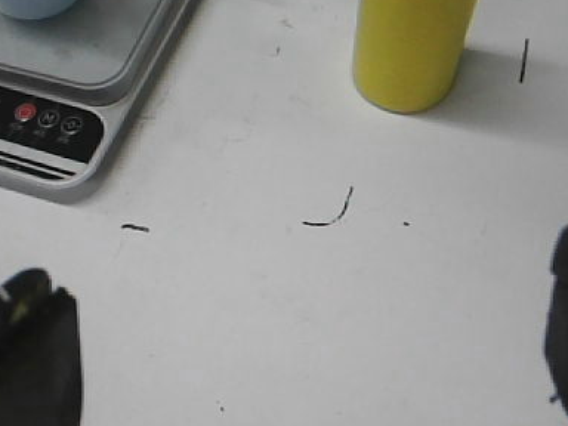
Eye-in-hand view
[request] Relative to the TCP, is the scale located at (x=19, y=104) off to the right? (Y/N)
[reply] N
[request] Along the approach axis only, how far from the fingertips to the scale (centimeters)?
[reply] about 29.6cm
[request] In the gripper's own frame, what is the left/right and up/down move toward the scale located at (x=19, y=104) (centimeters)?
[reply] 16.2cm left and 7.0cm down
